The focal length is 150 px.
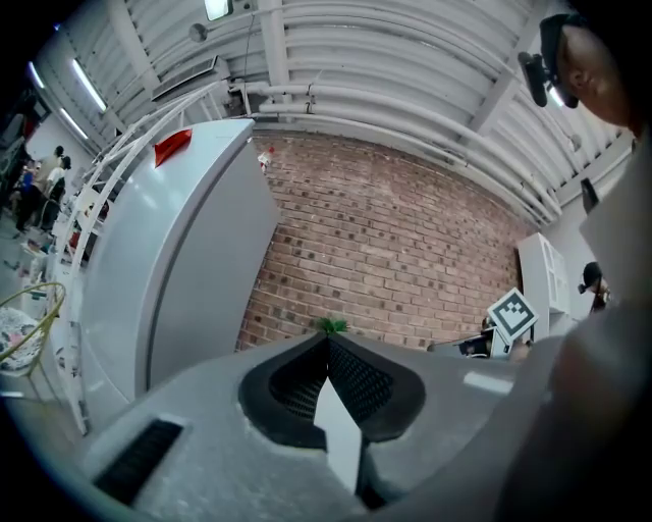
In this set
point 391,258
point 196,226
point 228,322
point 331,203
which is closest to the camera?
point 196,226

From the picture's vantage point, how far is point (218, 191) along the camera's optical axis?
35.1 centimetres

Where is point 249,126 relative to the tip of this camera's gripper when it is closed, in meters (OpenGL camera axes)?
(-0.240, 0.448, -0.242)

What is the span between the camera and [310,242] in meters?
0.876

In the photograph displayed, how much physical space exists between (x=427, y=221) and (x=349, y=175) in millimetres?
650

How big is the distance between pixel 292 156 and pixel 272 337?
1304 millimetres

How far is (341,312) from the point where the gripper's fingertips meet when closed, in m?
0.696

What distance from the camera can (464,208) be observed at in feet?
3.345

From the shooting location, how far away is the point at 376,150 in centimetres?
117.4

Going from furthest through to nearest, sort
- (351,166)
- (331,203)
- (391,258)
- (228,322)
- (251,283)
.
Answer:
(351,166)
(331,203)
(391,258)
(251,283)
(228,322)

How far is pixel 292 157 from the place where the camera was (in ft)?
3.630

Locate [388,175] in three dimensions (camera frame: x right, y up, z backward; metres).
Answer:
(0.492, 0.637, -1.070)

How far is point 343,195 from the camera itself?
98.9 centimetres

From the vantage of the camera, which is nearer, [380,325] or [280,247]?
[380,325]

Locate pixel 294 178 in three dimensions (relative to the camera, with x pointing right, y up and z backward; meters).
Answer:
(-0.224, 0.566, -1.027)

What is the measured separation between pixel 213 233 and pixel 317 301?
568 millimetres

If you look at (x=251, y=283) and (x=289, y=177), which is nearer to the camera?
(x=251, y=283)

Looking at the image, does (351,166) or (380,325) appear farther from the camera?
(351,166)

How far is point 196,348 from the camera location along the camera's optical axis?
14.16 inches

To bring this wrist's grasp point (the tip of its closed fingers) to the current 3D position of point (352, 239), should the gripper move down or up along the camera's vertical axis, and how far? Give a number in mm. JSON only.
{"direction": "up", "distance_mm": 159}

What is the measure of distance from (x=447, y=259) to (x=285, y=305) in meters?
1.057

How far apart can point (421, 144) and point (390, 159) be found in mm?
315

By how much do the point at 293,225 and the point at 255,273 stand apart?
1.204 ft

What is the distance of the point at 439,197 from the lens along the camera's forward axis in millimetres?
1034

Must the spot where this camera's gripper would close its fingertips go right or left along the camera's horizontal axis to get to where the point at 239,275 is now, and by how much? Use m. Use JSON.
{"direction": "left", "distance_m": 0.360}

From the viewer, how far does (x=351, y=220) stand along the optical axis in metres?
0.928

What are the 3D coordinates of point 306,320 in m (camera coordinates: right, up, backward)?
(-0.101, -0.326, -0.744)
